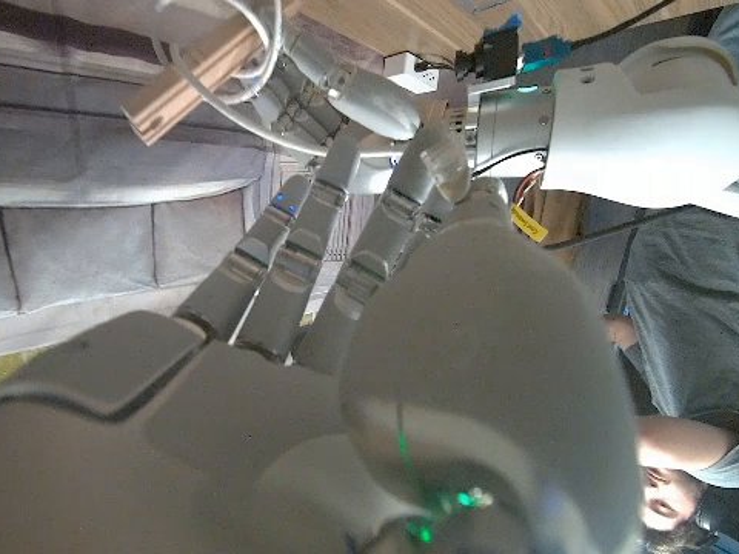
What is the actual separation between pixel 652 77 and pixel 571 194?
1711mm

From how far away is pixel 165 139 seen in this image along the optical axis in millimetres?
527

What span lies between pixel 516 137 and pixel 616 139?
5.5 centimetres

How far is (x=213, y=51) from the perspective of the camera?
0.711 feet

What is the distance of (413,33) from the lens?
2.497 ft

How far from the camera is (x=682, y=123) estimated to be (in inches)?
8.38

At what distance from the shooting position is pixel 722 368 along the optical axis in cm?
96.6

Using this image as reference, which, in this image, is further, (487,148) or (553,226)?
(553,226)

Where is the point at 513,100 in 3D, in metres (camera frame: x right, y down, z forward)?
(0.095, -0.110, 0.248)

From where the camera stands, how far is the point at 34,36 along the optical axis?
41.8 cm

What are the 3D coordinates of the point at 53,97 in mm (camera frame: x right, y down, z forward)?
(-439, -230, 435)

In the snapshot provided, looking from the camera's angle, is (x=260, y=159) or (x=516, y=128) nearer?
(x=516, y=128)

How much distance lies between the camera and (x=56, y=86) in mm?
437

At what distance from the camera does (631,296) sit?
109.5cm

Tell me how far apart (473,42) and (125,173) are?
2.426 ft

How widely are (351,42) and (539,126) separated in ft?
2.331

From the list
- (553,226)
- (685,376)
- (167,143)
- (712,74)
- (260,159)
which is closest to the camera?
(712,74)
